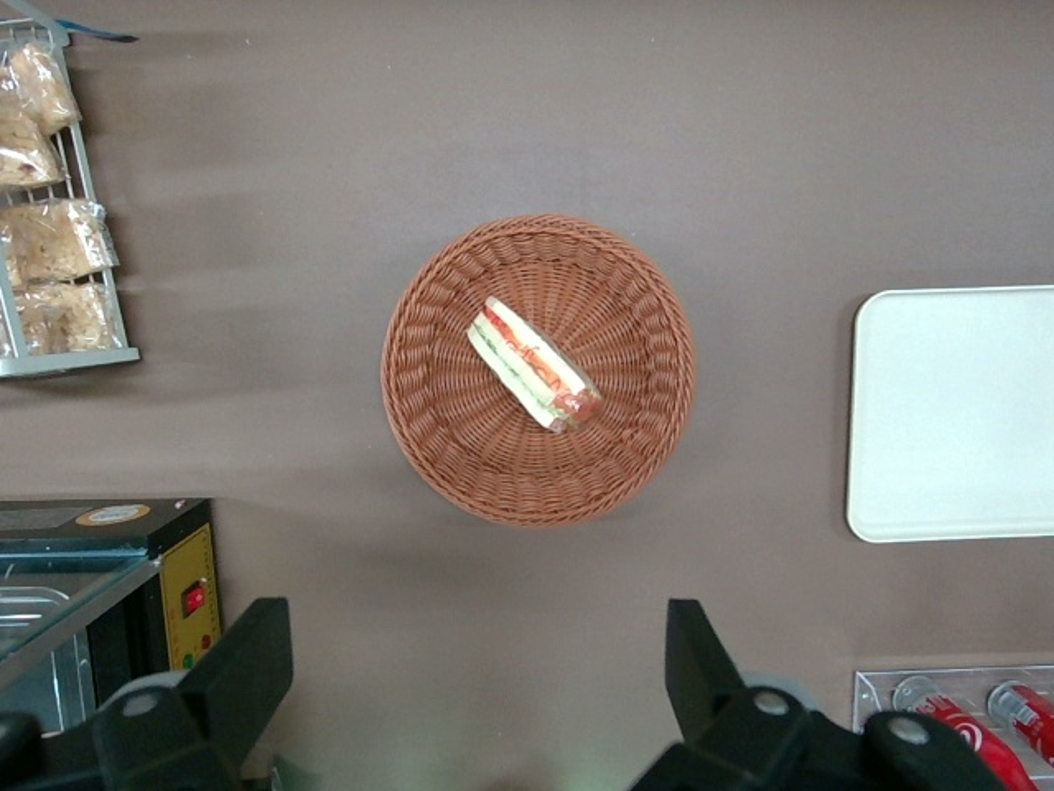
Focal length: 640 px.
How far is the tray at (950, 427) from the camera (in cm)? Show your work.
Real size ≈ 25.1 cm
Edges: (950, 290), (950, 538)
Size in pixels = 538 − 290 = 248 px
Distance from the camera = focal length × real size ÷ size in pixels = 640 × 25.1 ÷ 248 = 64.8 cm
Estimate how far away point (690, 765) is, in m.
0.08
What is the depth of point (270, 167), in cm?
58.9
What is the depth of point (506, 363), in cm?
56.0
